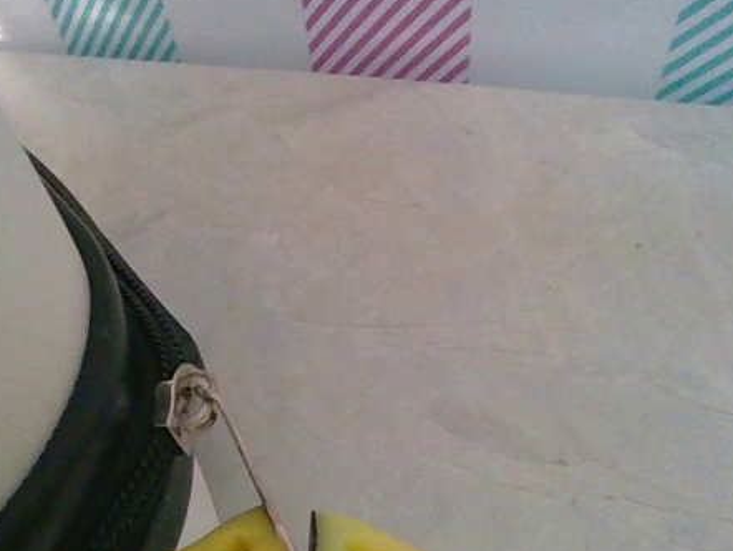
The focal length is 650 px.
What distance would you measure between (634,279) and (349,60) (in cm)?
19.3

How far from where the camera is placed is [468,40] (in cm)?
32.8

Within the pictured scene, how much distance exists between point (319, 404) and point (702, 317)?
0.132 m

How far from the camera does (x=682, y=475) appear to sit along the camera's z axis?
0.637ft

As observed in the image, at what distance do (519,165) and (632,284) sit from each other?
7.6 centimetres

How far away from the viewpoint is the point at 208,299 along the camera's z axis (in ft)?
0.832

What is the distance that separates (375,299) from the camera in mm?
247

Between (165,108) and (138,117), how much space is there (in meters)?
0.015

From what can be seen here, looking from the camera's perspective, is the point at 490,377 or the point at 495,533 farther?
the point at 490,377

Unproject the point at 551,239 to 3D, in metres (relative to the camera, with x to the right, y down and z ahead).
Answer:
(0.070, -0.013, 0.260)

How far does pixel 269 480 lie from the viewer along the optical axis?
0.201 meters

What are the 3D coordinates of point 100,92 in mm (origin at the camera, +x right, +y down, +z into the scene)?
(-153, -106, 365)

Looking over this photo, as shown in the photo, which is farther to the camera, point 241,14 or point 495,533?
point 241,14

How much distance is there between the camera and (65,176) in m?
0.316

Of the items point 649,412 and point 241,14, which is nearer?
point 649,412

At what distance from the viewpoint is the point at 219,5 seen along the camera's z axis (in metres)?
0.354

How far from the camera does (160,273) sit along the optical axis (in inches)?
10.45

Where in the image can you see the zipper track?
[136, 483]
